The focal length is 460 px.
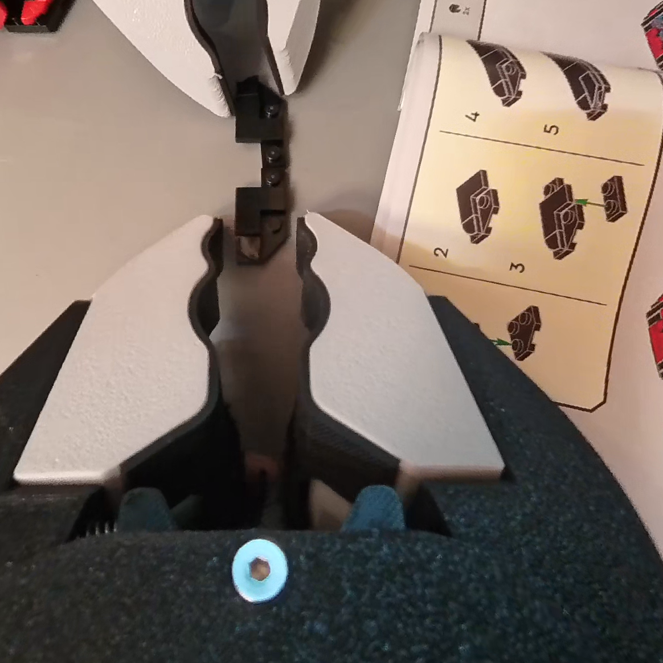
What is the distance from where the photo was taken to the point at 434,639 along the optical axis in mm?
53

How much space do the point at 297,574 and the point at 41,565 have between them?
0.028 meters

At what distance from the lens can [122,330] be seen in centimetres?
8.3

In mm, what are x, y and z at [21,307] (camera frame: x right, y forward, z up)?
(-98, 131, 8)

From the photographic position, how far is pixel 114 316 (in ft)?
0.281

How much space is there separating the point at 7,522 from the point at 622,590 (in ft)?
0.239

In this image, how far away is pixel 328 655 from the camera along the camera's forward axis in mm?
50

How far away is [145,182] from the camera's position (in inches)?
5.47

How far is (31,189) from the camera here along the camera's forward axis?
0.134m

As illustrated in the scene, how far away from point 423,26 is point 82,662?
18.3cm

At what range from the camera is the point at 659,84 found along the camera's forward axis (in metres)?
0.134

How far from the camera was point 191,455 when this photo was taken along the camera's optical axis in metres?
0.073

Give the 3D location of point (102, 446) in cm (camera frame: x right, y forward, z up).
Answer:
(-3.4, 6.6, -1.6)

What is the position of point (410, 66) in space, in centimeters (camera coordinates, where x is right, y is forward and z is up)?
(2.6, 14.7, 9.0)

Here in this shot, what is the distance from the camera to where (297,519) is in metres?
0.137
